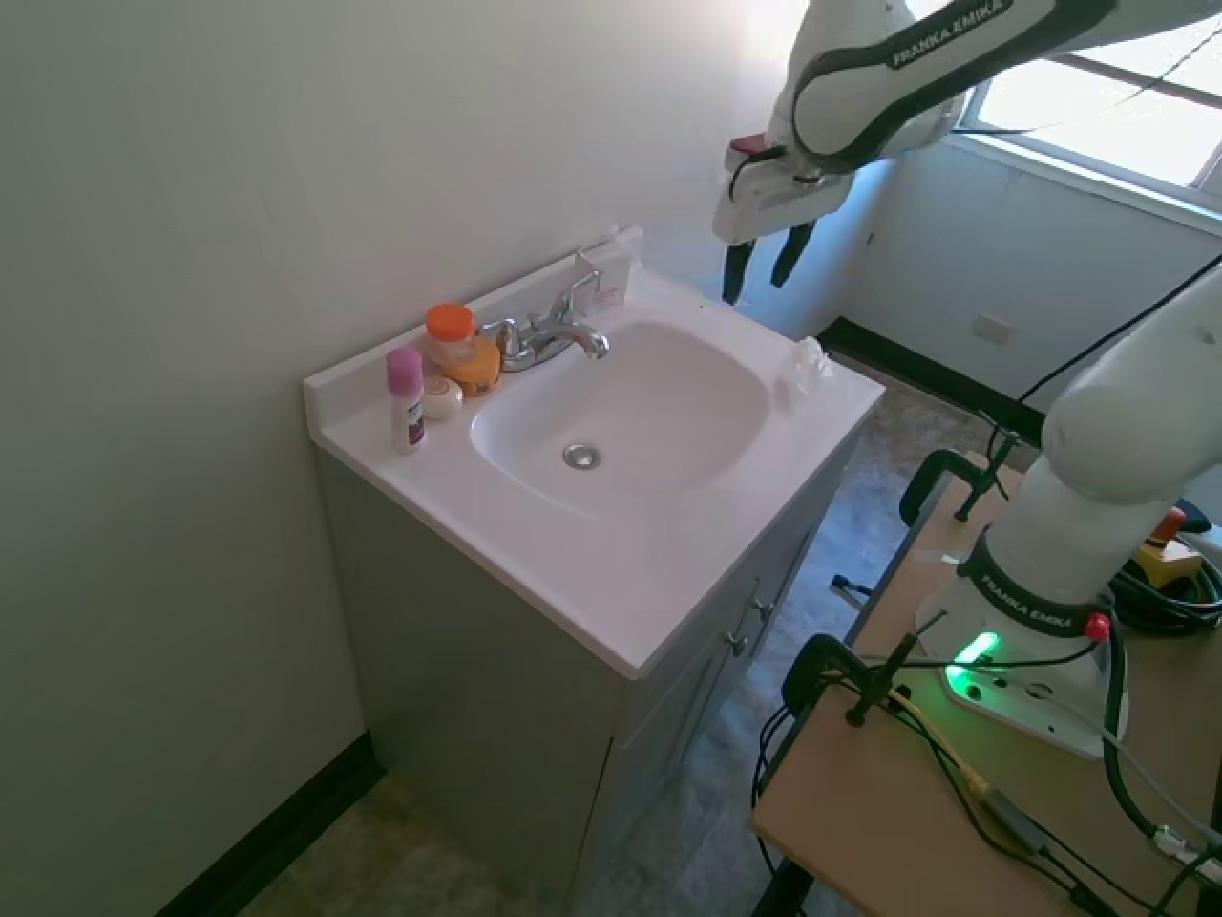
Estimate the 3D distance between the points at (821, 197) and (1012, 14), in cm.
33.3
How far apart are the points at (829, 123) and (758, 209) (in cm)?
16.8
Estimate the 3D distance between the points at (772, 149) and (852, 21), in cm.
13.3
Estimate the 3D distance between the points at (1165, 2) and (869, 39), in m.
0.24
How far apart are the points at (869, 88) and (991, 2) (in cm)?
9.9
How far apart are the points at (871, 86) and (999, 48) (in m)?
0.10
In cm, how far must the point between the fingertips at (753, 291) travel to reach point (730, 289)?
5.4
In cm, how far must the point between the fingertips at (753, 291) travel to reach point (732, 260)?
8.1
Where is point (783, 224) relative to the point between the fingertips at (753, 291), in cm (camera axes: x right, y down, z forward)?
1.7, -5.5, -9.1
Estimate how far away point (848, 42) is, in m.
0.69
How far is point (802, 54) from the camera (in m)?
0.72
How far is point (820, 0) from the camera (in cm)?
69.2
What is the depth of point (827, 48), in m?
0.70
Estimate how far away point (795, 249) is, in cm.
91.3
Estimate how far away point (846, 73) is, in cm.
61.6
